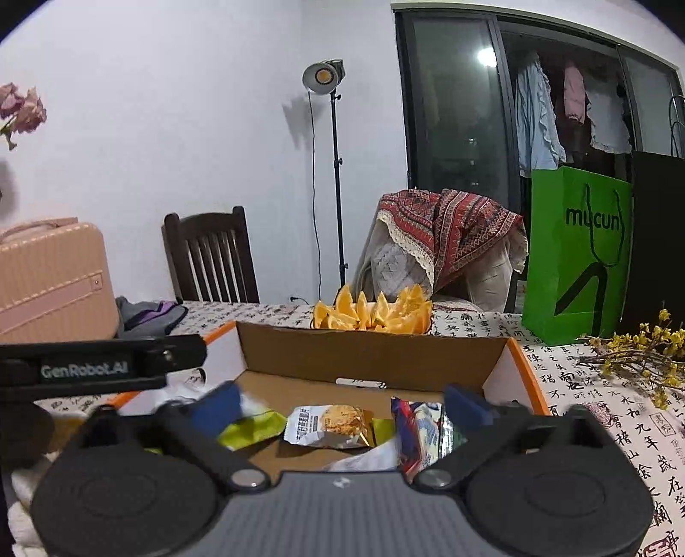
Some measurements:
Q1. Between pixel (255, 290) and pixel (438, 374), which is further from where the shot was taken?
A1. pixel (255, 290)

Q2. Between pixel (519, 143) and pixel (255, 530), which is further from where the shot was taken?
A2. pixel (519, 143)

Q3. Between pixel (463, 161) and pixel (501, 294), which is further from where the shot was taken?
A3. pixel (463, 161)

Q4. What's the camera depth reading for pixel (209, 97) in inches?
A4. 34.7

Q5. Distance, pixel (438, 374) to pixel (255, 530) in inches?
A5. 12.2

